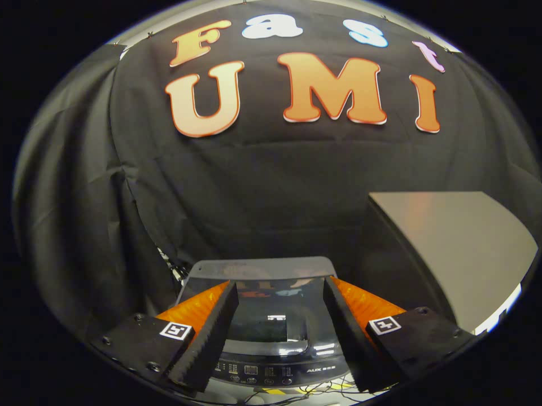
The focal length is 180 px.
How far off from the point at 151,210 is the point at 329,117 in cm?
80.7

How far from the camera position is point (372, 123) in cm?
48.4

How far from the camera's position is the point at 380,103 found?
442mm

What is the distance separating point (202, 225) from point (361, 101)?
812mm

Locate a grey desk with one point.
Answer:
(454, 242)

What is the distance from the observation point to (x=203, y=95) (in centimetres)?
47.5

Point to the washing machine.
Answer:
(274, 332)

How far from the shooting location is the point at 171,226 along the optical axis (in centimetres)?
73.0

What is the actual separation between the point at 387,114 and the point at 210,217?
2.671 feet

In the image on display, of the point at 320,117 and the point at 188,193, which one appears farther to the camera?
the point at 188,193

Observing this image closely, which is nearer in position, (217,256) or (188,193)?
(188,193)

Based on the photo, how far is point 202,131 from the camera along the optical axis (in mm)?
543

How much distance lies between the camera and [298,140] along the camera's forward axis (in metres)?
0.543

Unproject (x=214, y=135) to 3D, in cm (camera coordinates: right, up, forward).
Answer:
(-19.1, 26.0, 55.4)

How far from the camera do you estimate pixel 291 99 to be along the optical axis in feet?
1.562

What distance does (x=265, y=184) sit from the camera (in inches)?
24.47

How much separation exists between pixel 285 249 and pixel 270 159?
0.427 metres

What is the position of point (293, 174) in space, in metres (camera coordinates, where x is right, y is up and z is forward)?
(0.074, 0.109, 0.598)

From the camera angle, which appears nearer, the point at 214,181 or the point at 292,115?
the point at 292,115
